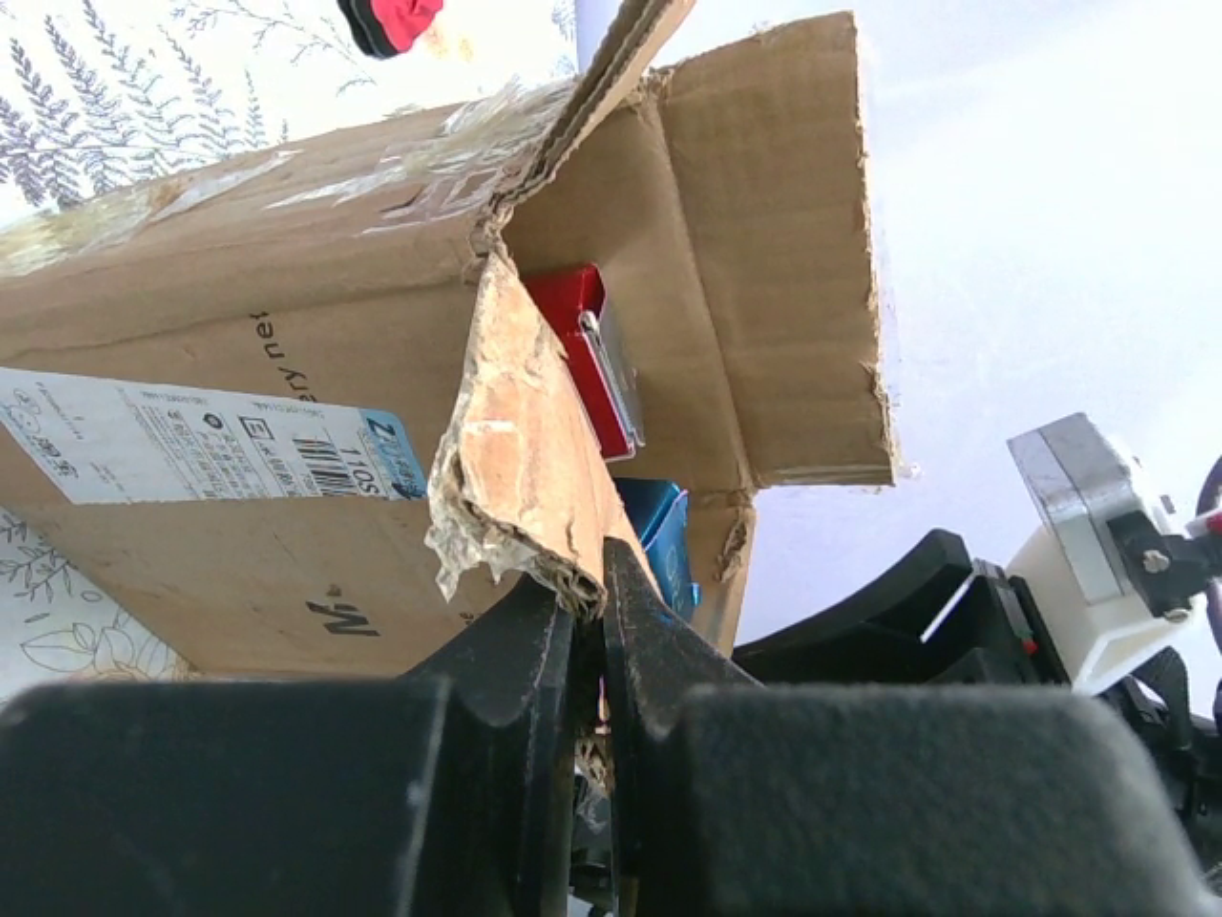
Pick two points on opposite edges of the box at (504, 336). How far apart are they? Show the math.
Physical size ≈ 22.0 cm
Endpoints: (46, 371), (876, 309)
Size in pixels = √((876 − 46)² + (371 − 309)²) = 832 px
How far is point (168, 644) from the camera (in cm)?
29.3
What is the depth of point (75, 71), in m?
0.267
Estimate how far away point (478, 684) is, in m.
0.078
